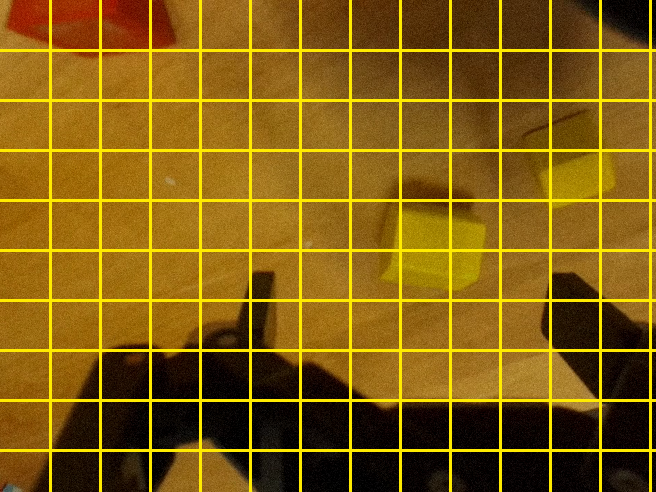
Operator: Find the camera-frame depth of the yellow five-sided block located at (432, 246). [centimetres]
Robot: 22.2
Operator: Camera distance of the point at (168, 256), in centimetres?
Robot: 27.8
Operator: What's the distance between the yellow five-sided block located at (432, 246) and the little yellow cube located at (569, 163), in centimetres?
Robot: 6.5
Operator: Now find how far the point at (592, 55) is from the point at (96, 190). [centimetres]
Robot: 23.3
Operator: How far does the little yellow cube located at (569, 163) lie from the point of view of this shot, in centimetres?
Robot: 20.9
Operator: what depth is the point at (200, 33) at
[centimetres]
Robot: 20.3
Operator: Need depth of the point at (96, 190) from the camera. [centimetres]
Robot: 25.3
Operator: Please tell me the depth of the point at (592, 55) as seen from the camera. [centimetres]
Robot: 20.0
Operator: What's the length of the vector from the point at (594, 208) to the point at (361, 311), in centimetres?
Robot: 13.4
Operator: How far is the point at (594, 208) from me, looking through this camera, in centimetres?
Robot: 24.3
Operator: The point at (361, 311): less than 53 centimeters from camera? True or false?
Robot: true
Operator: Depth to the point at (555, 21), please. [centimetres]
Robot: 19.3
